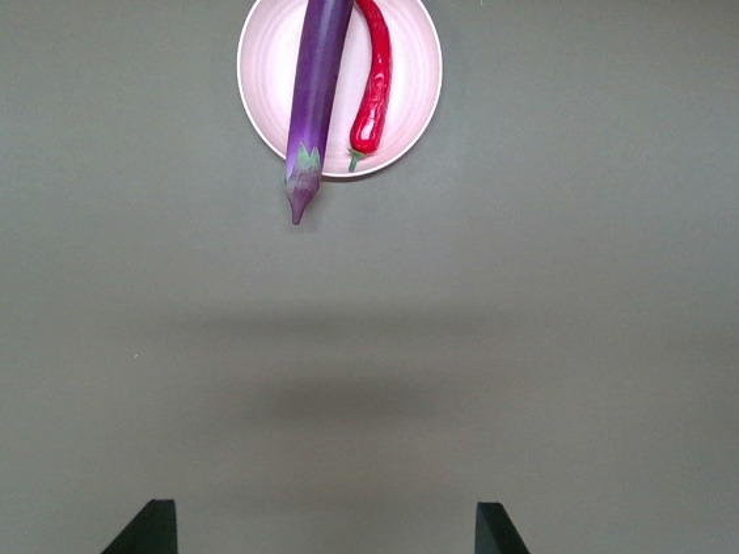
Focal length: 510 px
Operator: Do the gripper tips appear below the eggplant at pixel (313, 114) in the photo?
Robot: yes
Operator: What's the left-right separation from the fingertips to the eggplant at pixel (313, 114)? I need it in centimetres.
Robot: left: 3.3 cm
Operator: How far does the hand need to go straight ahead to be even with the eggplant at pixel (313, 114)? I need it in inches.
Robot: 12.6 in
